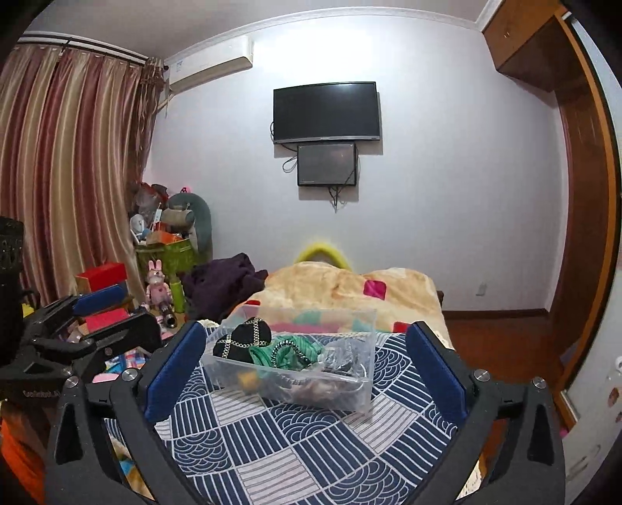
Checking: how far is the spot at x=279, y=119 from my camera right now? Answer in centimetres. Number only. 149
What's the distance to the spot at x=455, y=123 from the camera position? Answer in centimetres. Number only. 125
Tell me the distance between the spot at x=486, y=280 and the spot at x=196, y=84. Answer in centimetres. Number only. 299
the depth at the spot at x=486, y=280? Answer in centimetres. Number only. 147
